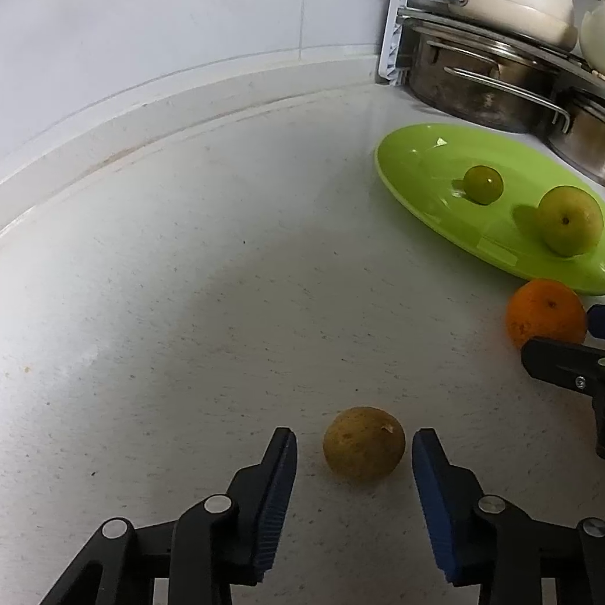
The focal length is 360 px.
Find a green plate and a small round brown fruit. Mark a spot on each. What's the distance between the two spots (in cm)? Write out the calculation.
Green plate: at (421, 162), depth: about 25.2 cm
Small round brown fruit: at (363, 443), depth: about 11.3 cm
Offset across the image: about 18.1 cm
Depth offset = 25.2 - 11.3 = 13.9 cm
Distance = sqrt(offset across the image^2 + depth offset^2) = sqrt(18.1^2 + 13.9^2) = 22.8 cm
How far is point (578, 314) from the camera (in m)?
0.145
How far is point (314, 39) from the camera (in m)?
0.317
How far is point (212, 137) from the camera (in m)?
0.274
